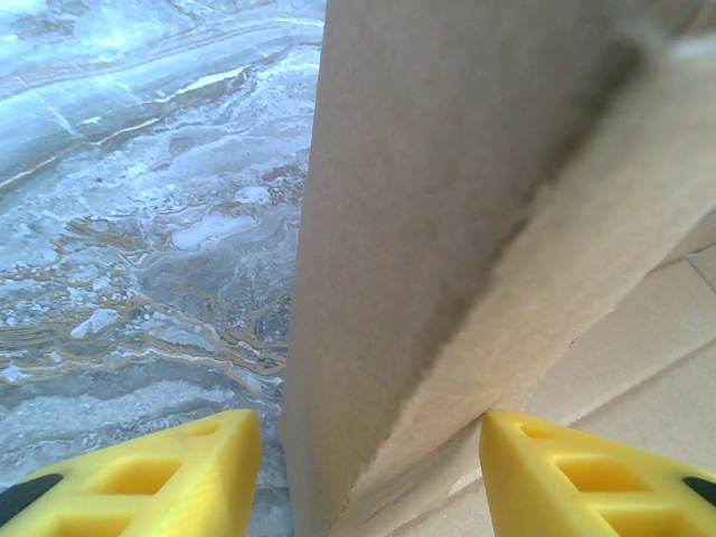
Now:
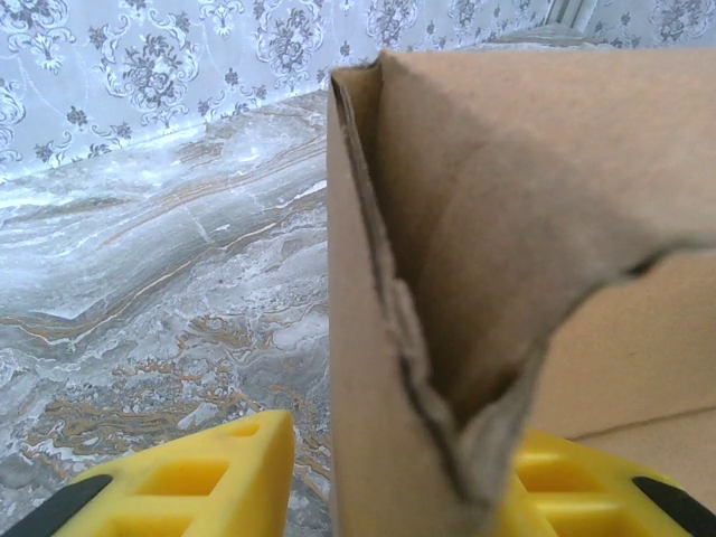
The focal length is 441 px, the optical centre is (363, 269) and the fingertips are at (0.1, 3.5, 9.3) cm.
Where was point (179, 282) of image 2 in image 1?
[43, 180]
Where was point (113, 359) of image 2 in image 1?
out of view
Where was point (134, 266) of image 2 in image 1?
out of view
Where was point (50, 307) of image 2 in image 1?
out of view
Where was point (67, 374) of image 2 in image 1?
out of view
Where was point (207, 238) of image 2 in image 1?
[73, 132]
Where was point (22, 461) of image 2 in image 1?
out of view
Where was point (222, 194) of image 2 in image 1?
[83, 81]
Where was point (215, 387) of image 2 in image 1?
[111, 292]
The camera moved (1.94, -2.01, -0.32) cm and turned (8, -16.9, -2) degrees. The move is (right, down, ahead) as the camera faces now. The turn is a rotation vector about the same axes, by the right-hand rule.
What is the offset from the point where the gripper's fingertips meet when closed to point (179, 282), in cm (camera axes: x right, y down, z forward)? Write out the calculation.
Same point in image 1: (43, 180)
Lens distortion: small
Corrected for the turn = (43, 180) rotated by (-8, 16.9, 2) degrees = (216, 244)
Shift in y = 244 - 282 = -38 px
Pixels from centre = 244 - 269 = -25 px
Depth = (focal length · move down - pixels from centre · move ahead) / shift = (441 · (-2.01) - (-25) · (-0.32)) / (-38) = (-886.41 - 8) / (-38) = -894.41 / (-38) = 23.5 cm
Right of the camera = (x - centre x) · depth / focal length = (179 - 363) · 23.5 / 441 = -9.8 cm
Down from the camera = (y - centre y) · depth / focal length = (282 - 269) · 23.5 / 441 = 0.7 cm
Offset = (right, down, depth) - fingertips = (-9.8, 0.7, 23.5) - (0.1, 3.5, 9.3) = (-9.9, -2.8, 14.2) cm
Between the fingers? no
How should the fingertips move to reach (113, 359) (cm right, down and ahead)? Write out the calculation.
Same point in image 1: out of view, so can't triangulate
Depth by eye ≈ 19.8 cm
Right of the camera ≈ -11.4 cm
Down from the camera ≈ 4.1 cm
Offset = (right, down, depth) - fingertips = (-11.4, 4.1, 19.8) - (0.1, 3.5, 9.3) = (-11.5, 0.6, 10.5) cm
Between the fingers? no
